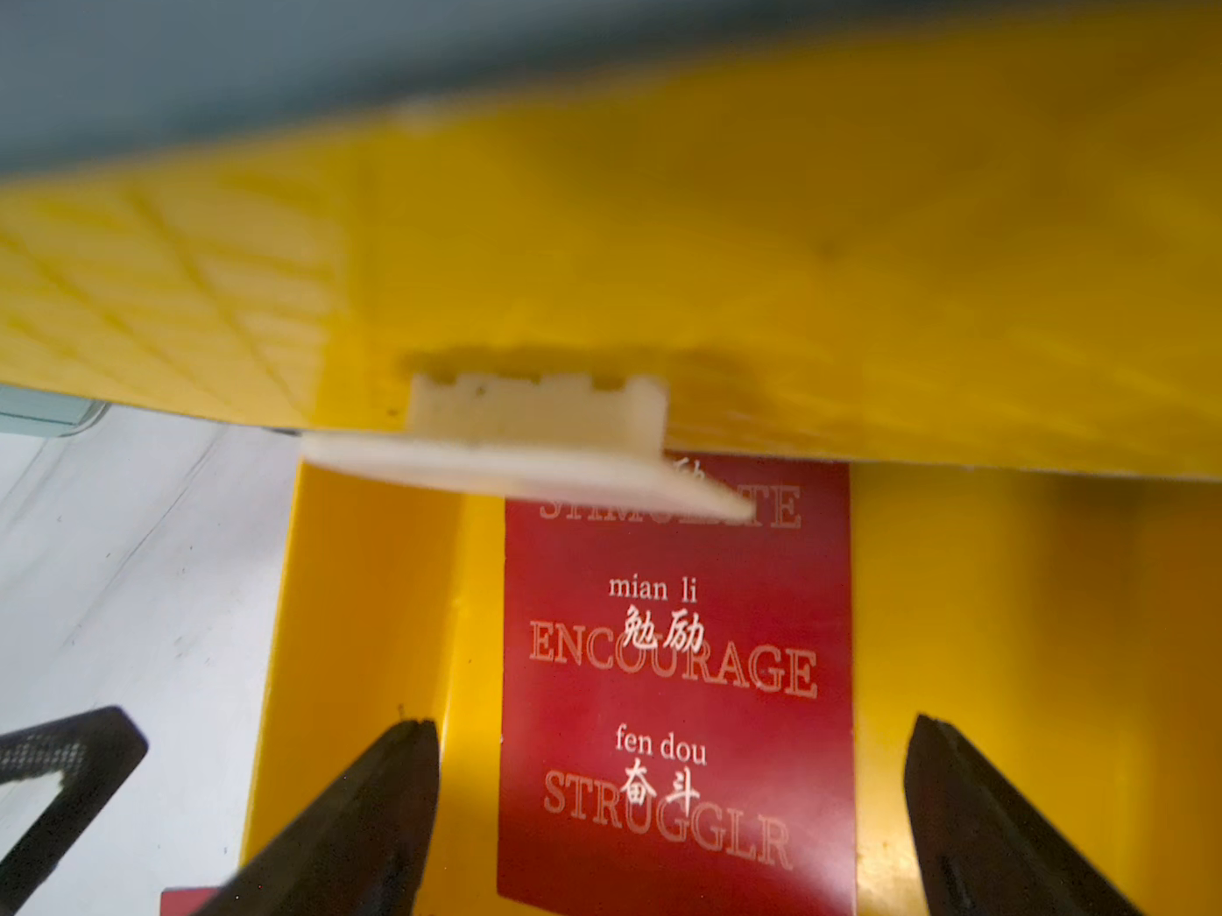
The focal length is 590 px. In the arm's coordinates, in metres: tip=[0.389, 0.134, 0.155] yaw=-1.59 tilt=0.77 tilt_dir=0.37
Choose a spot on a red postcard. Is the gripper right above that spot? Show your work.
Red postcard: at (672, 672)
Spot straight below the gripper: (754, 688)
Offset right in the image ≈ -0.022 m
Offset up in the image ≈ 0.003 m
Image right, in the arm's axes = (cos(yaw), sin(yaw)) = (cos(-1.59), sin(-1.59)) = (-0.019, -1.000)
Image up, in the arm's axes = (-sin(yaw), cos(yaw)) = (1.000, -0.019)
Move = offset right × image right + offset up × image up = -0.022 × (-0.019, -1.000) + 0.003 × (1.000, -0.019) = (0.003, 0.022) m
Goal = tip + move = (0.389, 0.134) + (0.003, 0.022) = (0.392, 0.156) m
Length of the move = √(0.003² + 0.022²) = 0.022 m
Lined up (within 0.02 m)? 0.022 ≥ 0.02, so no
